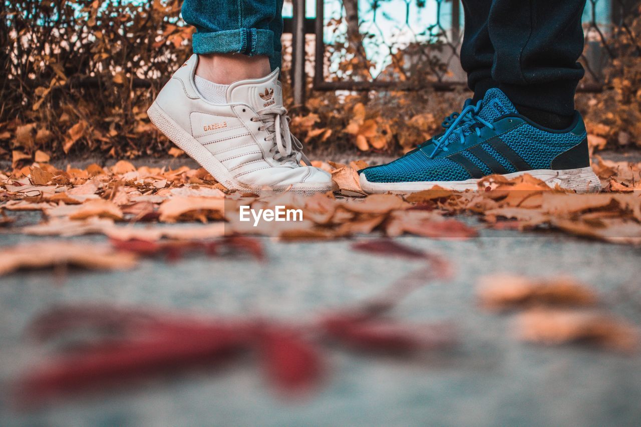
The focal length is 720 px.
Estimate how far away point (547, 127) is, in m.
0.903
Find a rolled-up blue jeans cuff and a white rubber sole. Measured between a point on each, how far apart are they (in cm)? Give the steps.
Rolled-up blue jeans cuff: pixel (235, 41), depth ≈ 87.2 cm
White rubber sole: pixel (547, 176), depth ≈ 89.2 cm
Offset in the image plane ≈ 41.7 cm
Depth offset = 89.2 - 87.2 = 2.0 cm
Straight-line distance = √(offset in the image plane² + depth offset²) = √(41.7² + 2.0²) = 41.7 cm
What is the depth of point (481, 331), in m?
0.465
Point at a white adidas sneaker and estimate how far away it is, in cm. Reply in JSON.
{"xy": [236, 134], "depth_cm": 89.9}
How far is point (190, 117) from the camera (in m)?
0.900
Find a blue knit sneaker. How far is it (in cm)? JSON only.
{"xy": [489, 152], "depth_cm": 88.8}
